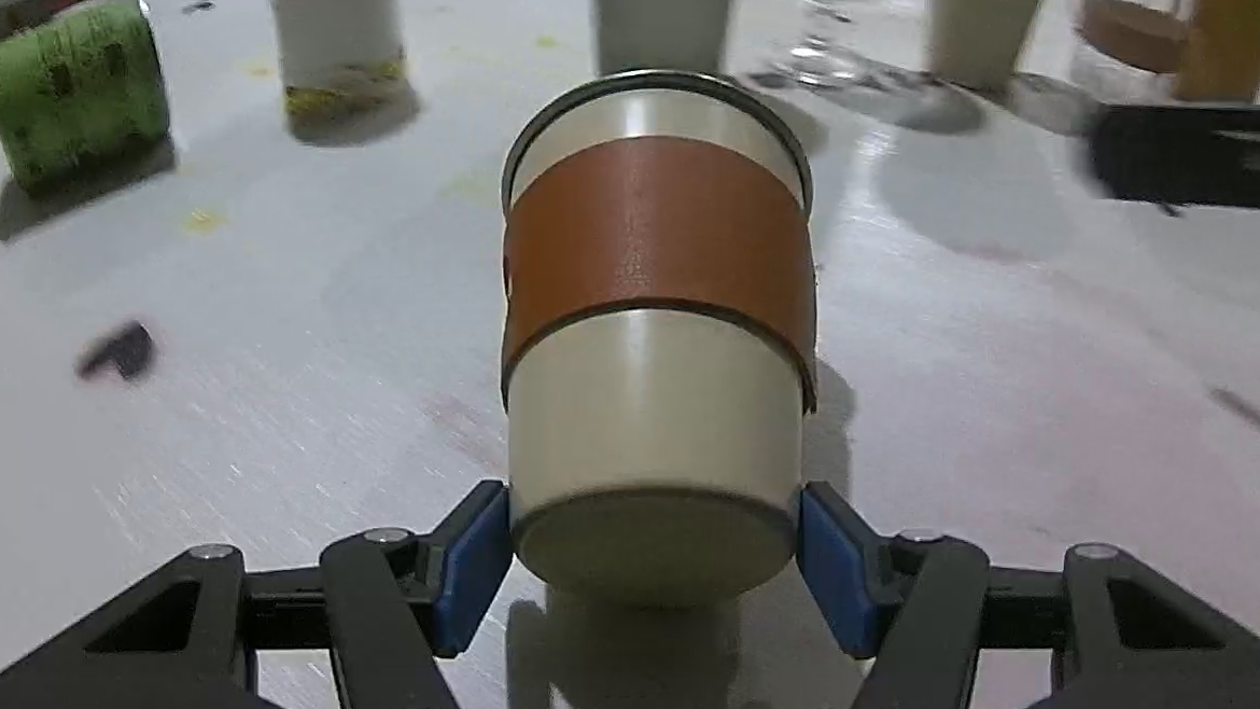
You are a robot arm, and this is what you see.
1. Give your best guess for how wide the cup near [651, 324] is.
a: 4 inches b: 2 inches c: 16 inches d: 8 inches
b
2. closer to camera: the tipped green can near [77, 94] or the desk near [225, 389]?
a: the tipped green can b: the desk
b
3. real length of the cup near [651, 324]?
4 inches.
